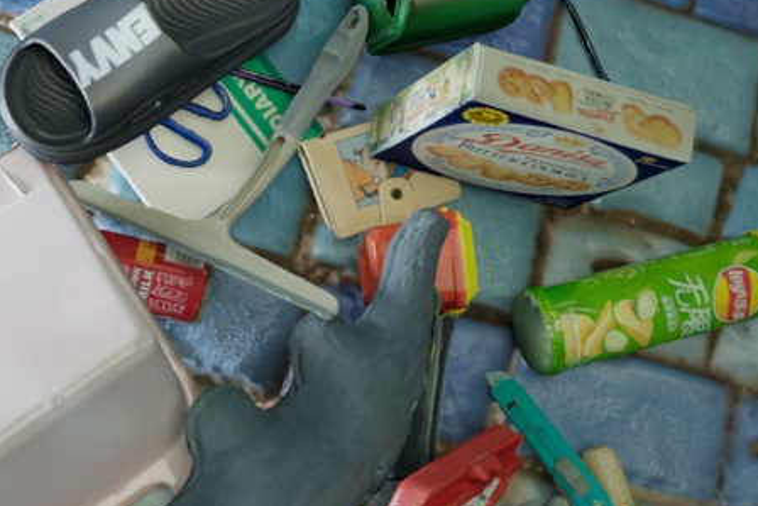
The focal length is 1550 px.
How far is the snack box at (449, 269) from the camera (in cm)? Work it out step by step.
Edges: (357, 261), (476, 261)
Actual size ≈ 9.0 cm
Size in the image = 476 − 357 = 119 px
Distance = focal length × actual size ÷ size in the image = 1550 × 9.0 ÷ 119 = 117.2 cm
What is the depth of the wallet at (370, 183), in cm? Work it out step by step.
Edges: (326, 224), (458, 182)
Actual size ≈ 10.9 cm
Size in the image = √((458 − 326)² + (224 − 182)²) = 139 px
Distance = focal length × actual size ÷ size in the image = 1550 × 10.9 ÷ 139 = 121.5 cm
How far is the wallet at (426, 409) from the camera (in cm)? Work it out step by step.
Edges: (451, 315), (403, 479)
Actual size ≈ 12.6 cm
Size in the image = √((451 − 403)² + (479 − 315)²) = 171 px
Distance = focal length × actual size ÷ size in the image = 1550 × 12.6 ÷ 171 = 114.2 cm
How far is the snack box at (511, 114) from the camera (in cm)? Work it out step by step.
Edges: (397, 93), (676, 168)
Actual size ≈ 21.5 cm
Size in the image = √((676 − 397)² + (168 − 93)²) = 289 px
Distance = focal length × actual size ÷ size in the image = 1550 × 21.5 ÷ 289 = 115.3 cm
